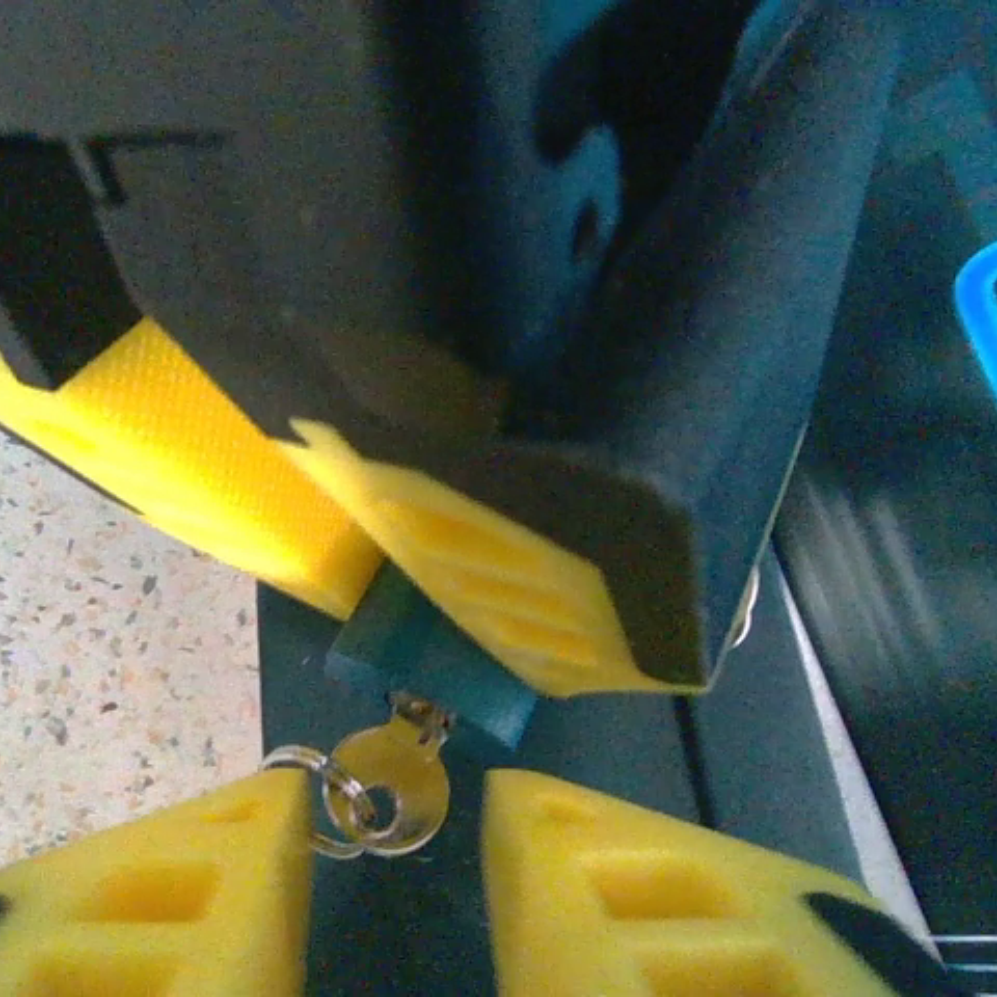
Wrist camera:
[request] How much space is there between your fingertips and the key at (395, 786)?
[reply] 7 millimetres
